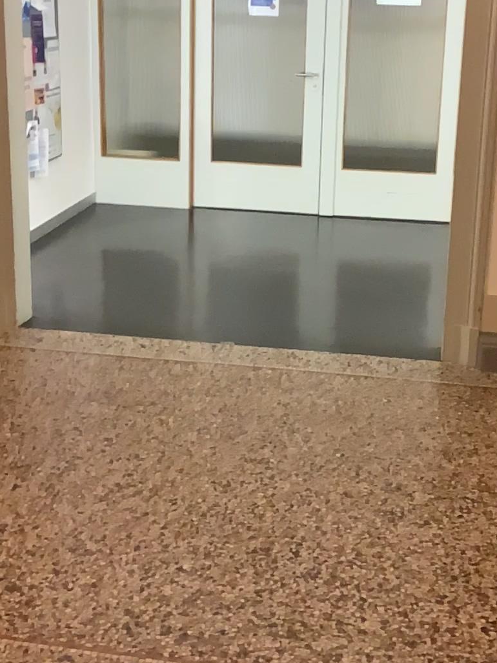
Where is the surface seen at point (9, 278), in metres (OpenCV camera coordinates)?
(-1.08, -0.24, 4.73)

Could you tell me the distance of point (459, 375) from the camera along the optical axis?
14.0 ft

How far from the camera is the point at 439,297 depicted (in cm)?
451

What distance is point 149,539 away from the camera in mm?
2998

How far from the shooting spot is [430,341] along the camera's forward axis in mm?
4616

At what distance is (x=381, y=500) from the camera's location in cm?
323

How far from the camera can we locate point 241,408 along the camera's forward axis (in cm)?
391

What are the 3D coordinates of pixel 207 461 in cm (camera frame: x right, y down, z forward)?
(-13, 43, 348)

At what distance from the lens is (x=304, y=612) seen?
2.66 meters

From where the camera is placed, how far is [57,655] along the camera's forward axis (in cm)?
249

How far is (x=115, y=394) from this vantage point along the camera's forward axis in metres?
4.02
